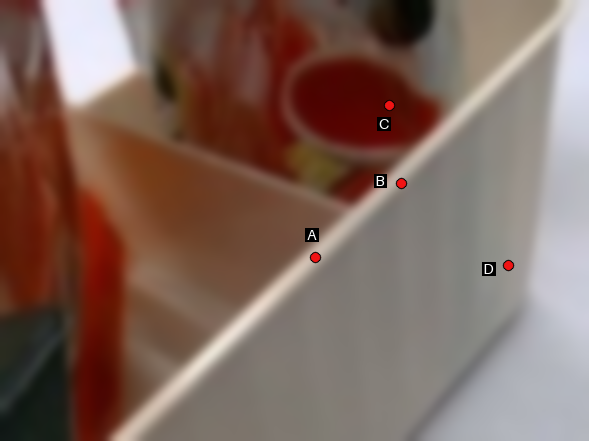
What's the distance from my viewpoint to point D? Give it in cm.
About 22.4 cm.
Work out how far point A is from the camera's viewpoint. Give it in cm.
About 14.7 cm.
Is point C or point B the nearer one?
Point B.
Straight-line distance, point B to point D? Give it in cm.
About 7.5 cm.
